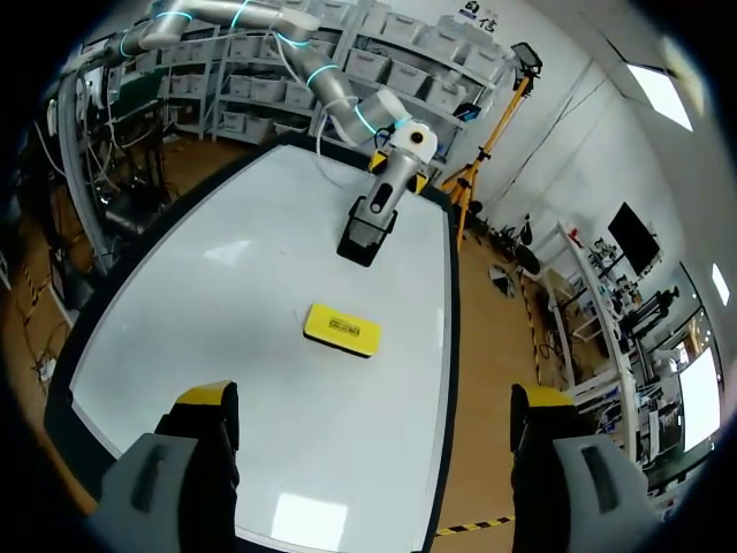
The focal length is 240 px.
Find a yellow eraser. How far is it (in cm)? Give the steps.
Position in the image: (341, 331)
Edge pixels: (308, 319), (377, 343)
Span in the image = sqrt((377 - 308)**2 + (343 - 319)**2) = 73 px
Physical span ~ 10.6 cm
Depth = focal length * physical span / span in the image = 240 * 10.6 / 73 = 34.8 cm
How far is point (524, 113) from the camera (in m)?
1.616
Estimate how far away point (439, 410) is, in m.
0.337
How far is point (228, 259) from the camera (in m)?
0.364
